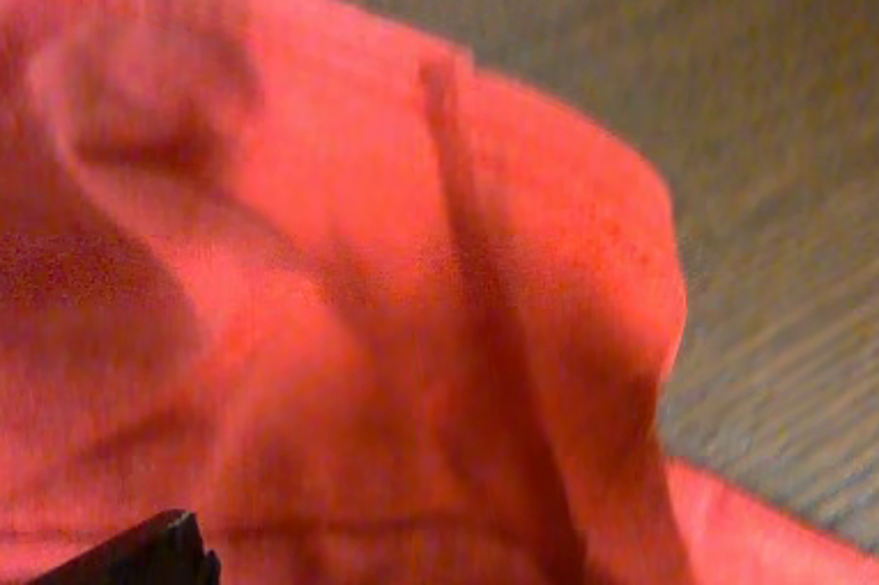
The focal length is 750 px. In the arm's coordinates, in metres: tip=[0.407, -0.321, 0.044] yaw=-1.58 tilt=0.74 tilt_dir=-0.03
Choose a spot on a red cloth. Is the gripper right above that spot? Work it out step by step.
Red cloth: at (261, 284)
Going straight down, the gripper lands at: (547, 542)
Error right in the picture ≈ -0.059 m
Error up in the picture ≈ 0.049 m
Picture right, in the arm's axes = (cos(yaw), sin(yaw)) = (cos(-1.58), sin(-1.58)) = (-0.009, -1.000)
Picture up, in the arm's axes = (-sin(yaw), cos(yaw)) = (1.000, -0.009)
Move = error right × picture right + error up × picture up = -0.059 × (-0.009, -1.000) + 0.049 × (1.000, -0.009) = (0.050, 0.059) m
Target = tip + move = (0.407, -0.321) + (0.050, 0.059) = (0.457, -0.262) m
Distance to move = √(0.050² + 0.059²) = 0.077 m
Lined up (within 0.02 m)? 0.077 ≥ 0.02, so no
